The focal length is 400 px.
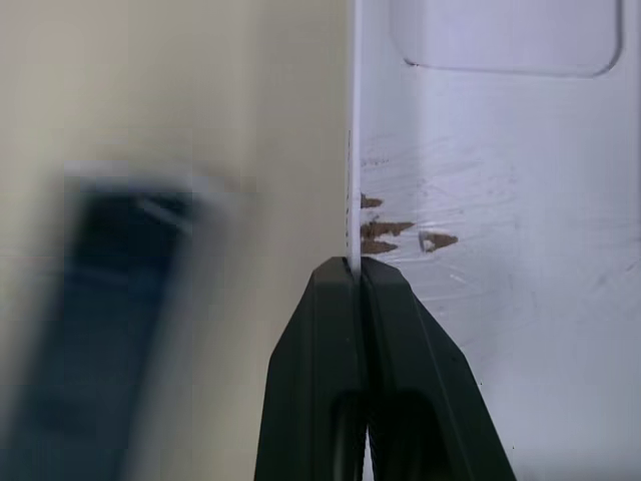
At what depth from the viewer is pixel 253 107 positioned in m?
0.183

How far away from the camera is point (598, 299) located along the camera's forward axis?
0.404 ft

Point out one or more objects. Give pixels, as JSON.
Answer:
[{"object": "phone", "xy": [96, 331]}]

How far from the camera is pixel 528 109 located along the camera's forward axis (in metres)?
0.134

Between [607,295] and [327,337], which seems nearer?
[327,337]

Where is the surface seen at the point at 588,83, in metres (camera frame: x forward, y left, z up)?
(0.137, -0.096, 0.055)

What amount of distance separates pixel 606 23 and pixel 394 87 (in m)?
0.082

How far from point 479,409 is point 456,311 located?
0.205 ft

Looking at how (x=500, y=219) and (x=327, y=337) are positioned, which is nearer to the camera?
(x=327, y=337)

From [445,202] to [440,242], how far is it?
0.043 feet

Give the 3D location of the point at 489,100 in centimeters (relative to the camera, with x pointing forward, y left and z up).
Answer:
(13.4, -5.9, 4.7)

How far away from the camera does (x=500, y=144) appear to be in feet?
0.431

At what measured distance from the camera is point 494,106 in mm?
133

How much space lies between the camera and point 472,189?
5.04 inches

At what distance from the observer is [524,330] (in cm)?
12.1

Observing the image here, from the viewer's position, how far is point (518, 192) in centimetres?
12.9

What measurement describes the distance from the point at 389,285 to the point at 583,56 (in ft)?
0.413
